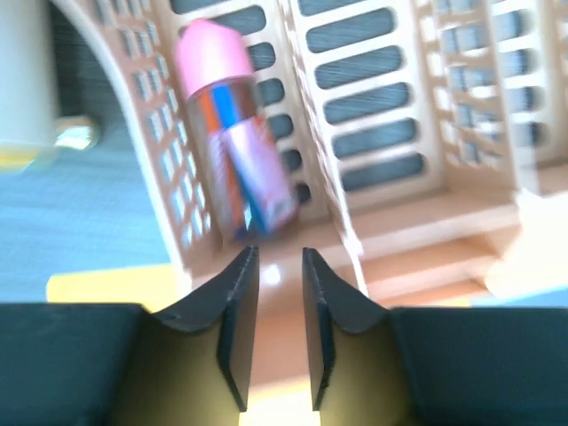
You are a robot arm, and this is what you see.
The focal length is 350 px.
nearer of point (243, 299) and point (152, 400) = Point (152, 400).
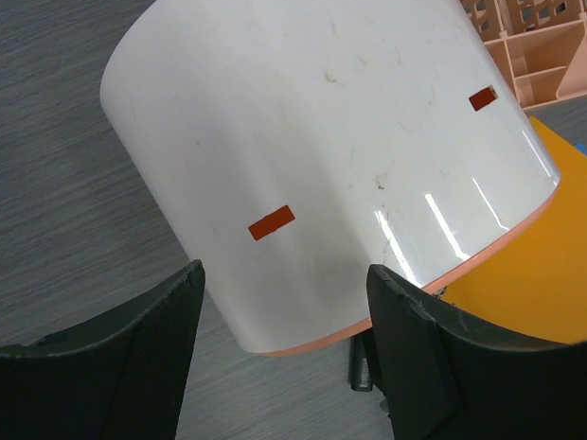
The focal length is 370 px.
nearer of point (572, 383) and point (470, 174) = Point (572, 383).
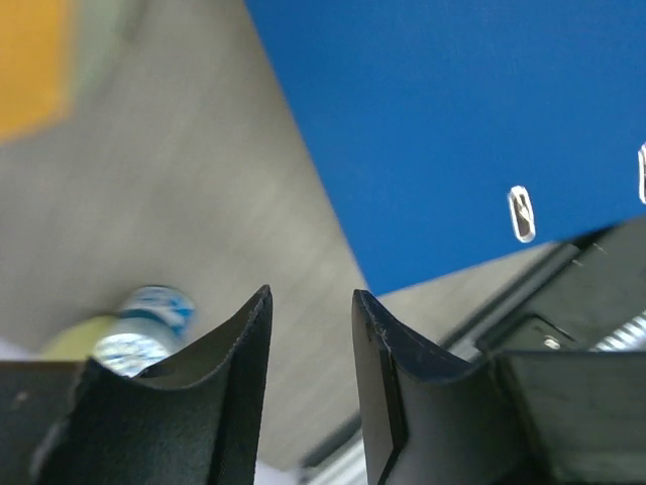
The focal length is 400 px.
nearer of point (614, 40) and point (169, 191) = Point (614, 40).
